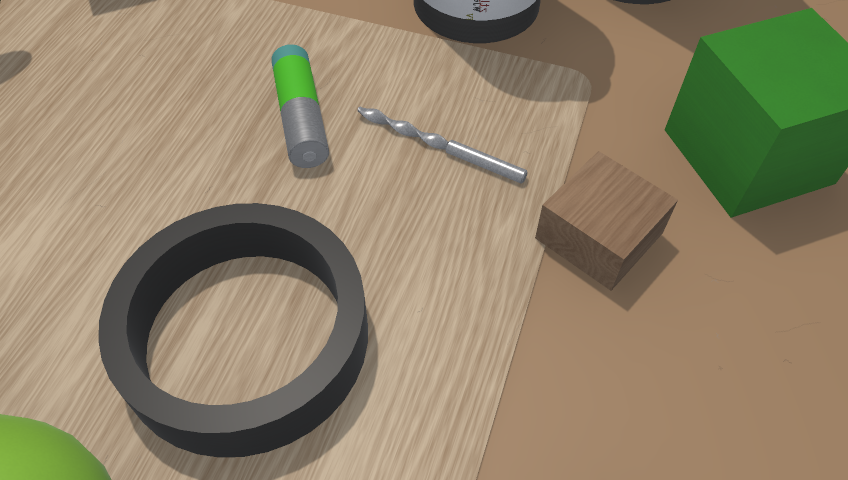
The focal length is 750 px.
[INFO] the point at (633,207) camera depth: 30cm.
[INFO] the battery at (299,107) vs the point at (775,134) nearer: The point at (775,134).
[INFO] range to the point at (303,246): 30cm.
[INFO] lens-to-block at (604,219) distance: 30cm.
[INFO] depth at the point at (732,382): 28cm.
